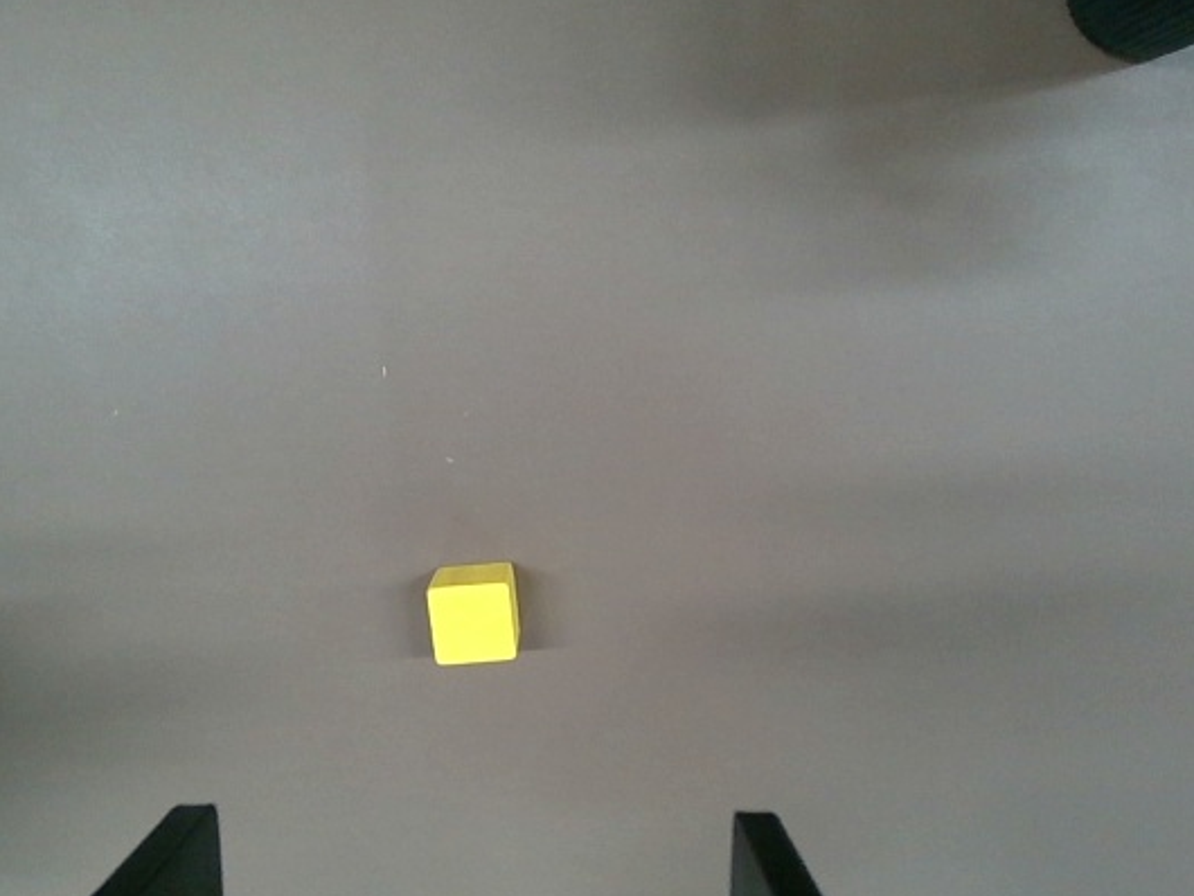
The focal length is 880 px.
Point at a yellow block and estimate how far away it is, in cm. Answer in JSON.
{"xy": [469, 597], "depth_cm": 51.2}
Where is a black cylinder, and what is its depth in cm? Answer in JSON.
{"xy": [1138, 16], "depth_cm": 43.9}
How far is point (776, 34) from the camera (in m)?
0.49
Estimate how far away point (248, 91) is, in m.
0.50
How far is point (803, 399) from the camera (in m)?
0.53
